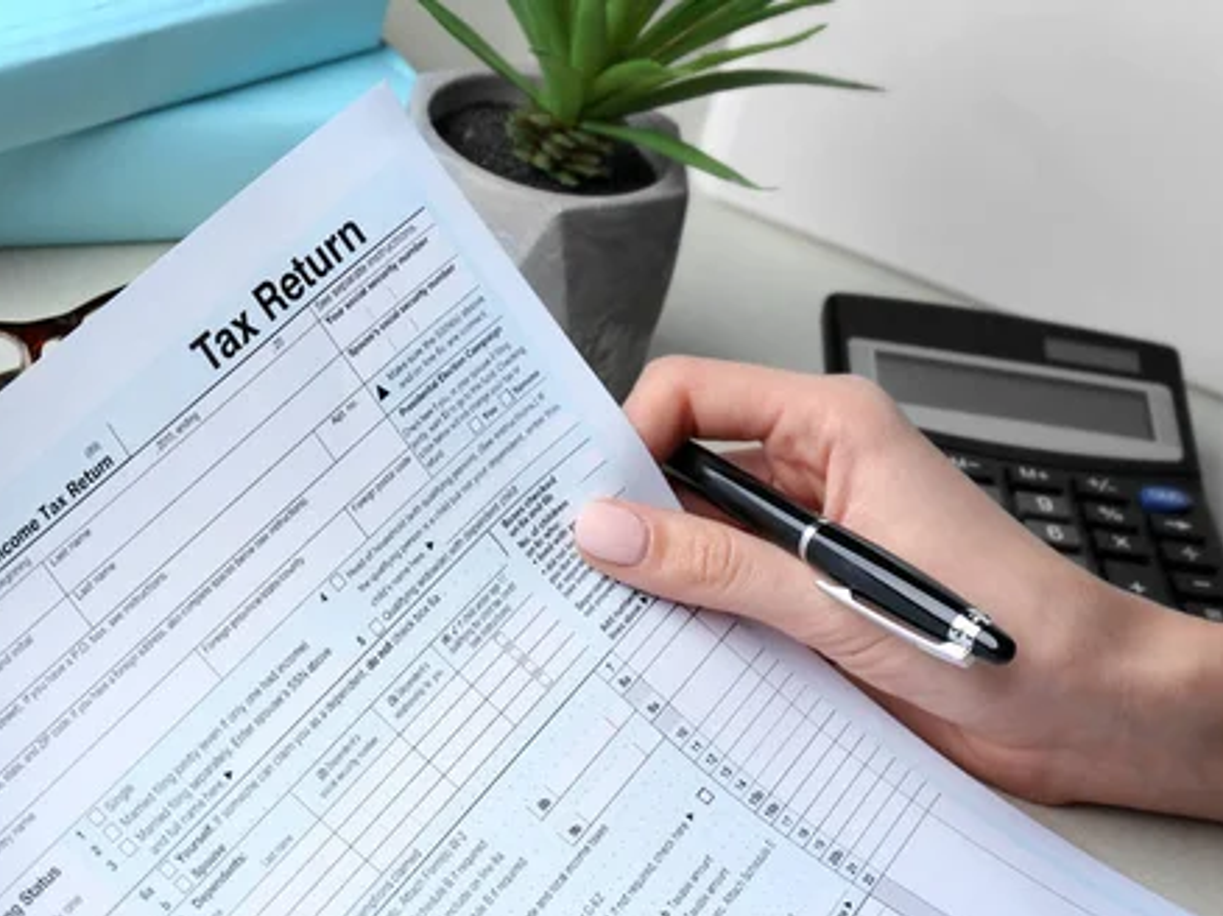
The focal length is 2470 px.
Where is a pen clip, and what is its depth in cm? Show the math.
Pixel: (897, 629)
Edge pixels: (819, 585), (967, 663)
Apparent size = √((967 − 819)² + (663 − 585)²) = 167 px
True size ≈ 4.4 cm
Depth = focal length × true size ÷ apparent size = 2470 × 4.4 ÷ 167 = 65.1 cm
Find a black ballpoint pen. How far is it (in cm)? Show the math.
Pixel: (847, 565)
Edge pixels: (674, 453), (1006, 663)
Apparent size = √((1006 − 674)² + (663 − 453)²) = 393 px
True size ≈ 10.3 cm
Depth = focal length × true size ÷ apparent size = 2470 × 10.3 ÷ 393 = 64.7 cm
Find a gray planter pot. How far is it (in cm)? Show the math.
Pixel: (573, 233)
Edge pixels: (431, 74), (654, 330)
Apparent size = √((654 − 431)² + (330 − 74)²) = 340 px
True size ≈ 9.9 cm
Depth = focal length × true size ÷ apparent size = 2470 × 9.9 ÷ 340 = 71.9 cm
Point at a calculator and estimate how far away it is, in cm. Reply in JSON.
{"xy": [1054, 434], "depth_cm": 79.4}
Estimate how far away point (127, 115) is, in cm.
78.2
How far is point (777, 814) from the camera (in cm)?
64.1
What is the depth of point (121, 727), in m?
0.583
